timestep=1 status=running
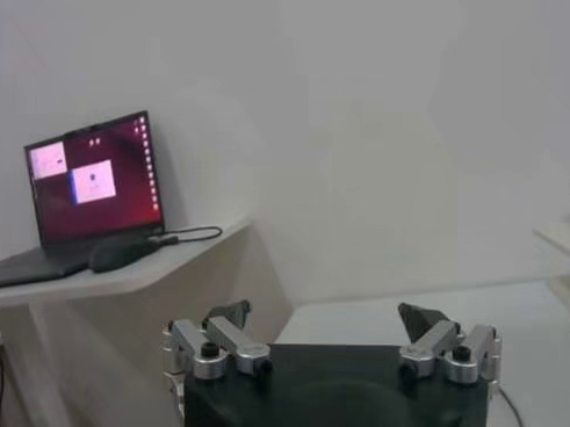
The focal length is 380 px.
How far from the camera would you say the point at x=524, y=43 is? 59.2 centimetres
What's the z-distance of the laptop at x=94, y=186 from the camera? 93.7 centimetres
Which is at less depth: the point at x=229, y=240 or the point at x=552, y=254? The point at x=552, y=254
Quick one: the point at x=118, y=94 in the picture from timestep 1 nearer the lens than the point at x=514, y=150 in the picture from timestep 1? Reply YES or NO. NO
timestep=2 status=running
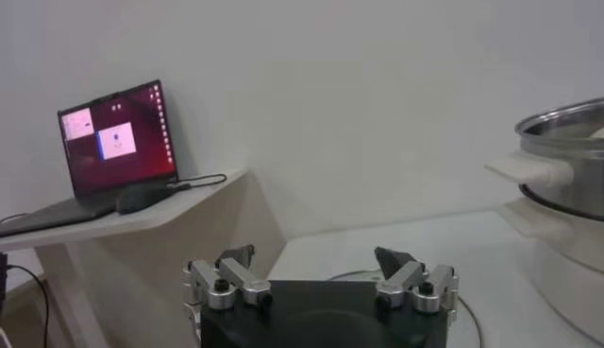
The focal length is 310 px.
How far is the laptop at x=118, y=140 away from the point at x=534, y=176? 95.5 centimetres
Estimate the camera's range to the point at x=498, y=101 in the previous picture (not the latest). 61.8 centimetres
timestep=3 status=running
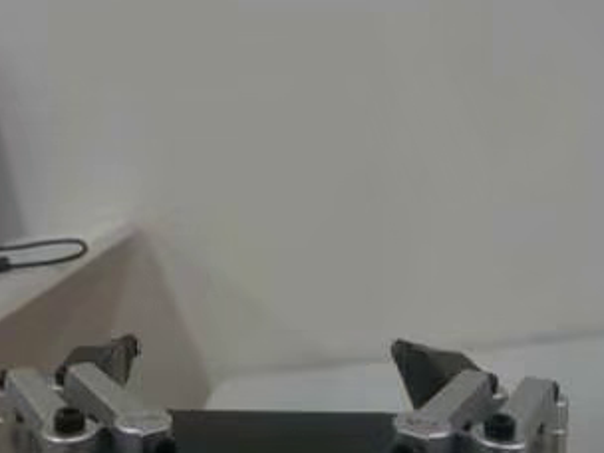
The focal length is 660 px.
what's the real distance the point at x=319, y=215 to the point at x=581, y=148 27.1 centimetres
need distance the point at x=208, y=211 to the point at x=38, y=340 29.6 centimetres
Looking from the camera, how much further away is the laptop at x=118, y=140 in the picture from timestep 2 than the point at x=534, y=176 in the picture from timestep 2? 60.0 centimetres
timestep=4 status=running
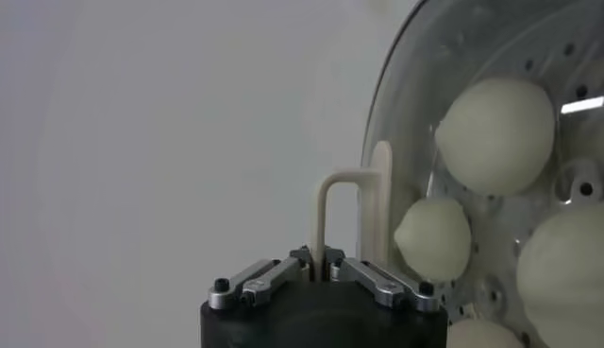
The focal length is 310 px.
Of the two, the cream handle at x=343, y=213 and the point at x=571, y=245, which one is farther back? The cream handle at x=343, y=213
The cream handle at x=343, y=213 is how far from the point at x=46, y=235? 47.0 centimetres
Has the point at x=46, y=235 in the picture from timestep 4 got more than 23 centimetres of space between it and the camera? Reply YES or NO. YES
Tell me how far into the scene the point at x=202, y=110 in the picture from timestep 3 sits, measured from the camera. 74.0 centimetres
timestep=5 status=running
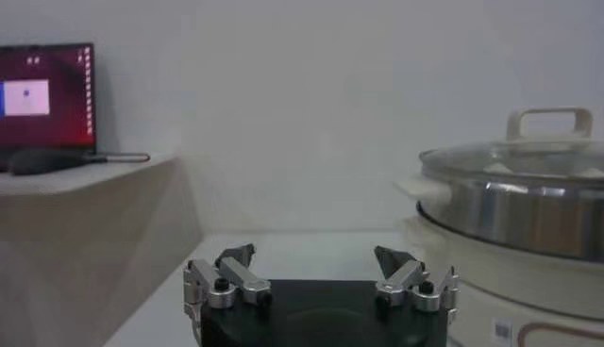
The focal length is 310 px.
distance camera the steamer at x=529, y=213 28.1 centimetres
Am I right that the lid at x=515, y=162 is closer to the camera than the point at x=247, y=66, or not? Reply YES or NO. YES
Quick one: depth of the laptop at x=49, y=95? 76.6 centimetres
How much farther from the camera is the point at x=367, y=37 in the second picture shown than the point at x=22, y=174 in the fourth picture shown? 19.1 centimetres
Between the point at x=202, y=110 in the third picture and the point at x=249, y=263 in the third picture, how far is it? 18.4 centimetres
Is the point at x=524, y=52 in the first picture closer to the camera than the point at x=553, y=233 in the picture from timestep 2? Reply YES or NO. NO
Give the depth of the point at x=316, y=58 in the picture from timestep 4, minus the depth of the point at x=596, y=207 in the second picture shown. 23.5 centimetres
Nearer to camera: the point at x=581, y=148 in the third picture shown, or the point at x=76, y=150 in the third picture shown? The point at x=581, y=148 in the third picture shown
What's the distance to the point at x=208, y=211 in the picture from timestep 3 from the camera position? 75.8 centimetres
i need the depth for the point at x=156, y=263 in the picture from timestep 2 94.6 centimetres
